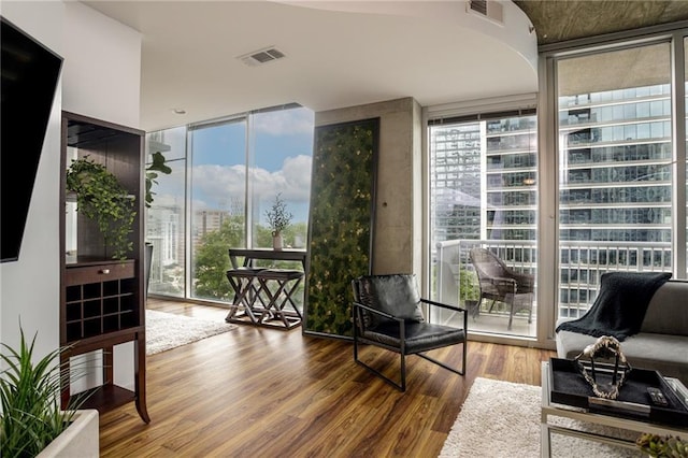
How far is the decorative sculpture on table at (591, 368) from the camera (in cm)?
194.4
